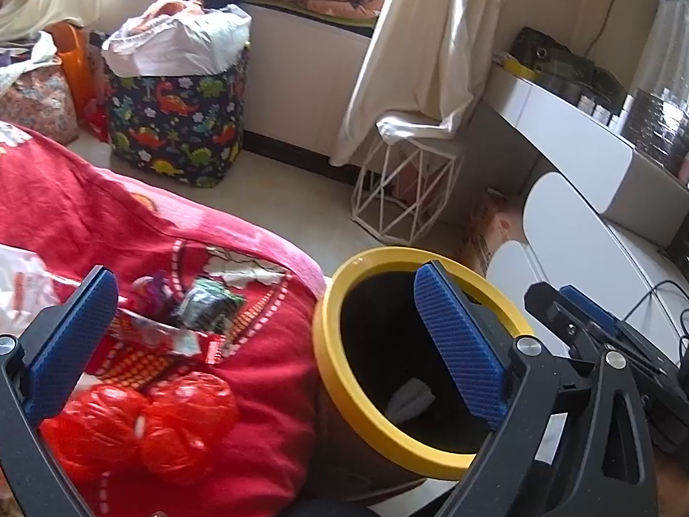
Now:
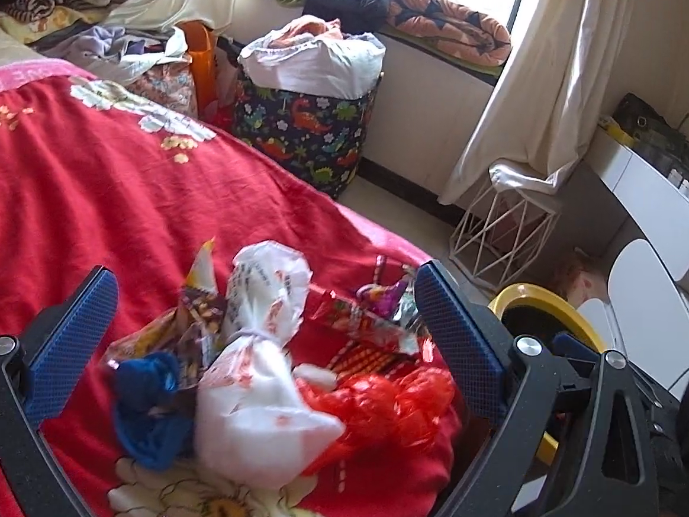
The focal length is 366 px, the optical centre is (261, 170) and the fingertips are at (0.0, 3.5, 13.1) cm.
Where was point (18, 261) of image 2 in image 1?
out of view
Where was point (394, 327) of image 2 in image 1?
[161, 325]
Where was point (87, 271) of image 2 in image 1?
out of view
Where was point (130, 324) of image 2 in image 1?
out of view
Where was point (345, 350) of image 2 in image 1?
[114, 354]
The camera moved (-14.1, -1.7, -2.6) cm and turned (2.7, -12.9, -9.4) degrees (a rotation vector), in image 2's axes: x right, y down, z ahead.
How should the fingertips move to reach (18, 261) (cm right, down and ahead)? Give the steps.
Match in image 1: out of view, so can't triangulate
Depth ≈ 23.5 cm
Right of the camera ≈ -19.1 cm
Down from the camera ≈ 7.2 cm
Offset = (right, down, depth) - fingertips = (-19.1, 7.2, 23.5) - (0.0, 3.5, 13.1) = (-19.1, 3.7, 10.4) cm
Is that point where the fingertips would close? no
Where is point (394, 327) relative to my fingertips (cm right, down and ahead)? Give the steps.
Match in image 1: (161, 325)
Lens distortion: too large to triangulate
Depth ≈ 26.3 cm
Right of the camera ≈ 10.8 cm
Down from the camera ≈ 12.8 cm
Offset = (right, down, depth) - fingertips = (10.8, 12.8, 26.3) - (0.0, 3.5, 13.1) = (10.8, 9.3, 13.2) cm
Is that point where the fingertips would close? no
